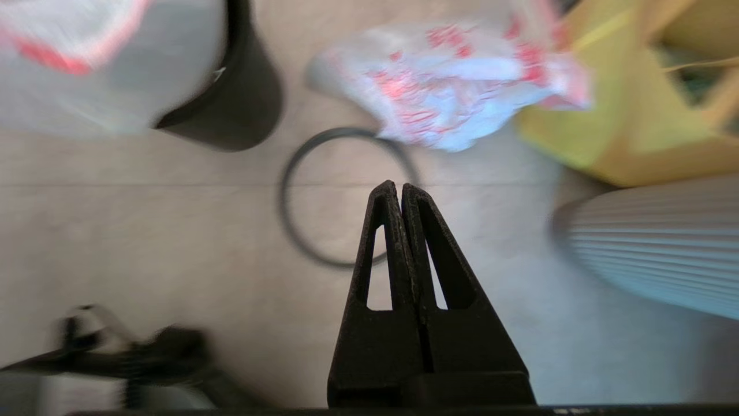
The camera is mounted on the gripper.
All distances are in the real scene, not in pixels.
[INFO] the spot at (470, 92) ↔ the spot at (208, 191) distance: 48.1 cm
[INFO] d(the spot at (698, 335), the spot at (28, 162)): 124.8 cm
[INFO] front-most of the spot at (208, 191), the spot at (470, 92): the spot at (470, 92)
[INFO] the spot at (541, 78)–the spot at (344, 118) distance: 35.8 cm
[INFO] the spot at (632, 41) z-depth: 40.2 cm
[INFO] the spot at (344, 118) depth from viewpoint: 66.3 cm
[INFO] the spot at (541, 78) distance from viewpoint: 38.9 cm
[INFO] the spot at (698, 335) camera depth: 62.9 cm
